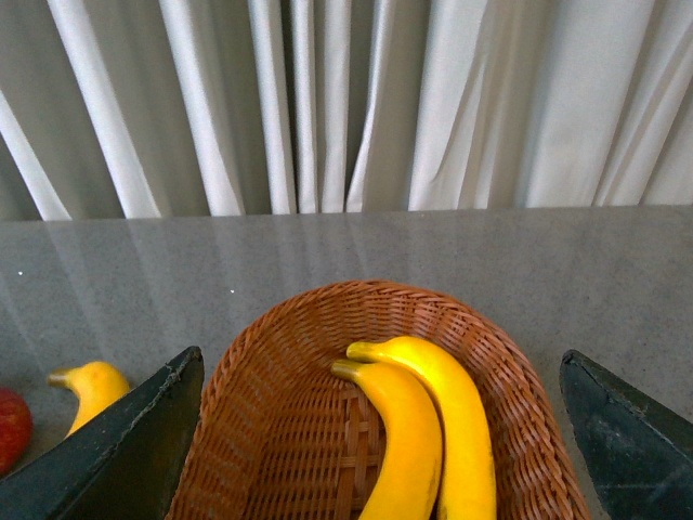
What's the left-right and up-down distance between where the gripper is pointing and the large banana at [468, 486]? Answer in meters. Answer: right by 0.064 and down by 0.172
How far back from the lens is the curved banana at [405, 490]? Answer in meters. Just the number. Answer: 0.248
How far is the banana basket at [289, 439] from the end effector fingertips? Answer in meters. Just the number. Answer: 0.263
Is the curved banana at [405, 490] leftward or rightward of the gripper? Answer: right
Would moving the gripper 0.1 m in its pointing direction leave it still before the large banana at [468, 486]? Answer yes or no. Answer: No.
Find how much the curved banana at [405, 490] is above or below the end effector axis, per the wrist camera. Answer in meters. Answer: down by 0.167
